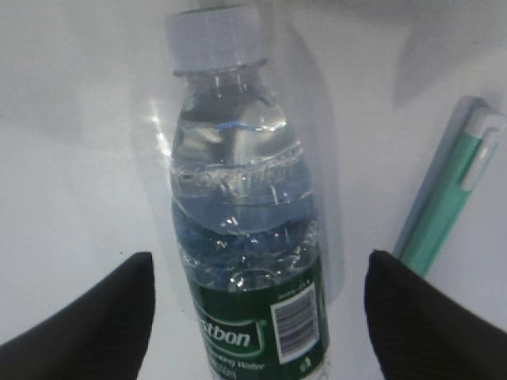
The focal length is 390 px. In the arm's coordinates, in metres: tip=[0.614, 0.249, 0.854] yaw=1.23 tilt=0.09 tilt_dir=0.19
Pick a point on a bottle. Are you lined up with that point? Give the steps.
Bottle: at (245, 218)
Going straight down, the gripper lands at: (256, 230)
Gap right in the picture ~ -0.004 m
Gap up in the picture ~ 0.003 m
Picture right, in the arm's axes = (cos(yaw), sin(yaw)) = (cos(1.23), sin(1.23)) = (0.334, 0.942)
Picture up, in the arm's axes = (-sin(yaw), cos(yaw)) = (-0.942, 0.334)
Move = gap right * picture right + gap up * picture up = -0.004 * (0.334, 0.942) + 0.003 * (-0.942, 0.334) = (-0.004, -0.003) m
Goal = tip + move = (0.614, 0.249) + (-0.004, -0.003) = (0.610, 0.246) m
Distance to move = sqrt((-0.004)**2 + (-0.003)**2) = 0.005 m
Lined up (within 0.02 m)? 0.005 < 0.02, so yes
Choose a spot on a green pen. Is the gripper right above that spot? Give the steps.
Green pen: at (476, 144)
Going straight down, the gripper lands at: (256, 230)
Gap right in the picture ~ 0.101 m
Gap up in the picture ~ 0.018 m
Picture right, in the arm's axes = (cos(yaw), sin(yaw)) = (cos(1.23), sin(1.23)) = (0.334, 0.942)
Picture up, in the arm's axes = (-sin(yaw), cos(yaw)) = (-0.942, 0.334)
Move = gap right * picture right + gap up * picture up = 0.101 * (0.334, 0.942) + 0.018 * (-0.942, 0.334) = (0.017, 0.101) m
Goal = tip + move = (0.614, 0.249) + (0.017, 0.101) = (0.631, 0.350) m
Distance to move = sqrt(0.017**2 + 0.101**2) = 0.102 m
Lined up (within 0.02 m)? 0.102 >= 0.02, so no
